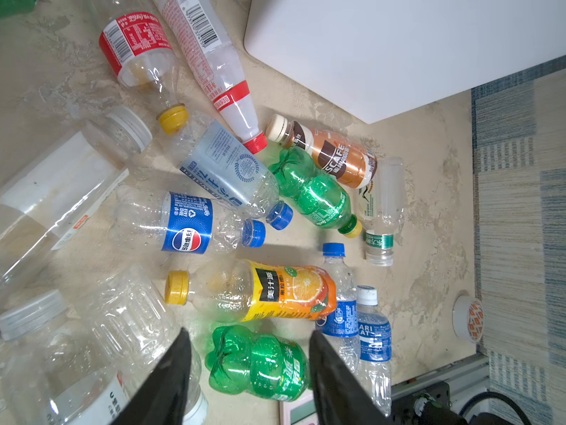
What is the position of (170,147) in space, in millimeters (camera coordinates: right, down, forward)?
(-116, -62, 229)

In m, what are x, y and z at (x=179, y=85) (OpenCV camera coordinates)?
(-0.124, -0.141, 0.265)

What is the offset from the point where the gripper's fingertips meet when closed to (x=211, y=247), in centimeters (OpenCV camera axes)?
(-5.9, -1.6, 13.3)

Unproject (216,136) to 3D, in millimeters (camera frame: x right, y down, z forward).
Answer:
(-69, -73, 233)

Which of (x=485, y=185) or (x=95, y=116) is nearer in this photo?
(x=95, y=116)

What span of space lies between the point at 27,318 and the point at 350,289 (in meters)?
0.34

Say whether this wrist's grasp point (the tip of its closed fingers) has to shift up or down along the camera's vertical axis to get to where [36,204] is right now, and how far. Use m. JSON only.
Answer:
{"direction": "up", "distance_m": 0.053}

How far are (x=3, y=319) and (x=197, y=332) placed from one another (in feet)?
0.56

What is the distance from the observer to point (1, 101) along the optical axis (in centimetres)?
17.5

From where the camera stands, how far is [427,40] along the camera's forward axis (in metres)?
0.27

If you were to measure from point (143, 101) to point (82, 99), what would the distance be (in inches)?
2.21

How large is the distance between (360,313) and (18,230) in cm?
39.2

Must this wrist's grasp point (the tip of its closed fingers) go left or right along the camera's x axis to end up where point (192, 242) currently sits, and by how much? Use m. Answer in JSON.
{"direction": "left", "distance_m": 0.074}

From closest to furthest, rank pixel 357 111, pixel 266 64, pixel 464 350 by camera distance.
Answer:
pixel 266 64, pixel 357 111, pixel 464 350

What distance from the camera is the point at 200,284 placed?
23.3cm

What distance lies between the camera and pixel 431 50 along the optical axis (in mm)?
279

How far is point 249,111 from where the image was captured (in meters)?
0.27

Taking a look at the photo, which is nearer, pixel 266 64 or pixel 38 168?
pixel 38 168

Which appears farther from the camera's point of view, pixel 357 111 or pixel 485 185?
pixel 485 185

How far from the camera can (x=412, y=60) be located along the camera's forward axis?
294 mm

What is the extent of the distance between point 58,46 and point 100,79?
4.1 centimetres

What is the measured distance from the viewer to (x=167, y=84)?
0.22 m

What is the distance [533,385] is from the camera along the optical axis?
631 millimetres

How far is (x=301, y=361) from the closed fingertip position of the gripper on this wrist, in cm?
22.1

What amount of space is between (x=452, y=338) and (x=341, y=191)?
19.50 inches

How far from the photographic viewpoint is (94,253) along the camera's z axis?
8.40 inches

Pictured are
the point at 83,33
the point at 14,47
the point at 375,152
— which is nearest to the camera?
the point at 14,47
